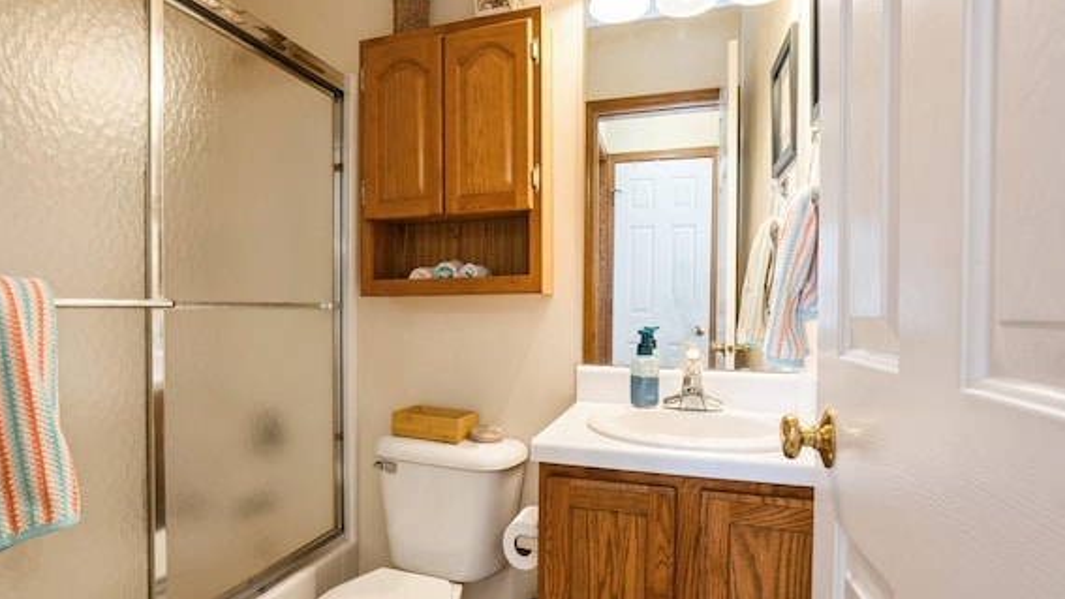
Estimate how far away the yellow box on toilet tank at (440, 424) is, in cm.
156.7
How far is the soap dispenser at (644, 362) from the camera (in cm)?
143.0
